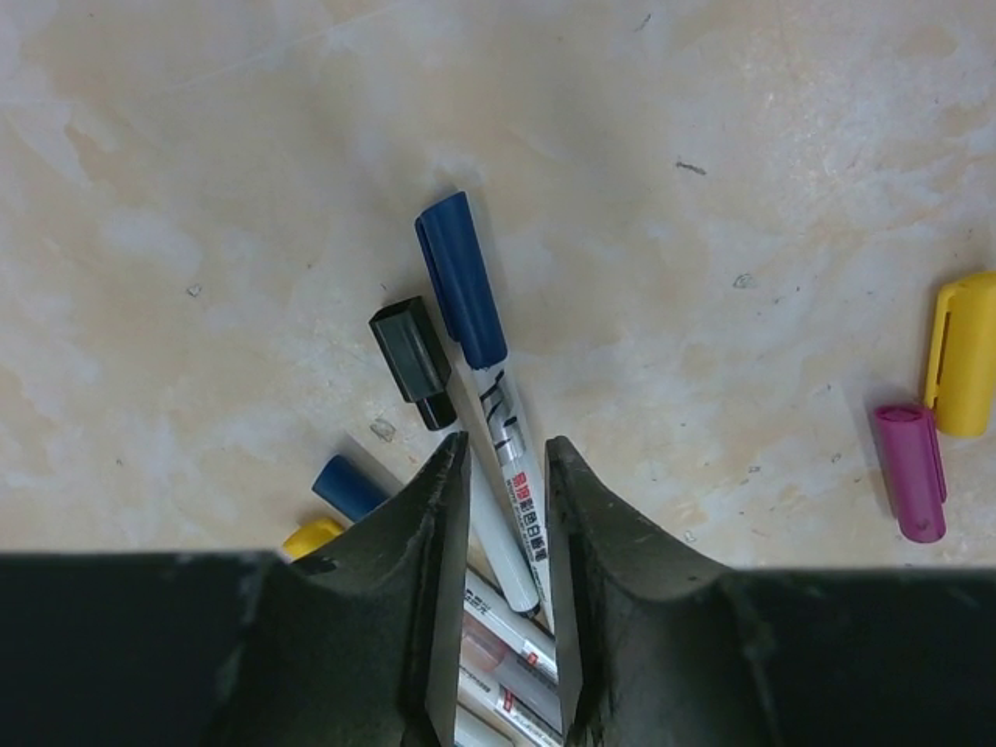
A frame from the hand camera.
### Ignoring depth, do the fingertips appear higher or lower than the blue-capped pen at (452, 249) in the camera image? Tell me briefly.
In the camera image, the fingertips appear lower than the blue-capped pen at (452, 249).

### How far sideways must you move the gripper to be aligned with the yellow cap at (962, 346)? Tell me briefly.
I'd say 109 mm to the right.

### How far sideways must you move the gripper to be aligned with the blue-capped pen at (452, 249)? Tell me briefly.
I'd say 14 mm to the left.

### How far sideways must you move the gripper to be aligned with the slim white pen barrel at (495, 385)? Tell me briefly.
I'd say 4 mm to the left.

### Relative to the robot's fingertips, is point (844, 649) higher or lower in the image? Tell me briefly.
Point (844, 649) is lower in the image.

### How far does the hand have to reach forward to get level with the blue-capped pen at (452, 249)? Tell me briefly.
Approx. 30 mm.

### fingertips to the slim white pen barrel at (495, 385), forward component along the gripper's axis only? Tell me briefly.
16 mm along the approach axis.

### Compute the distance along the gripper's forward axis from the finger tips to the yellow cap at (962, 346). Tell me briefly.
About 18 mm along the axis.

